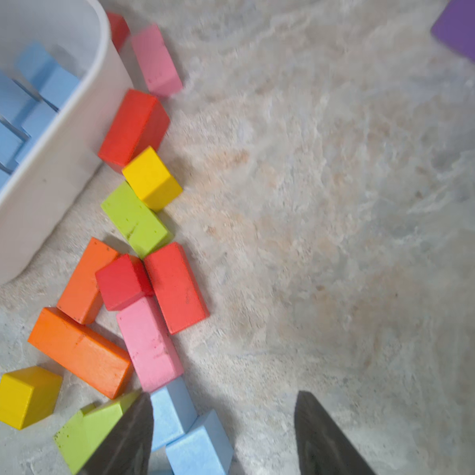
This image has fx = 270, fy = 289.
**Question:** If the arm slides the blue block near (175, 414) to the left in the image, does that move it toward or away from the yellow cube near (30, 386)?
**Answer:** toward

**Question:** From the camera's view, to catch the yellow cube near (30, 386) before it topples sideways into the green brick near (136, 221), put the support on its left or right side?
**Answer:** right

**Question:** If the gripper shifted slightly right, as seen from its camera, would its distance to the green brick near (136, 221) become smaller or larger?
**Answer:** larger

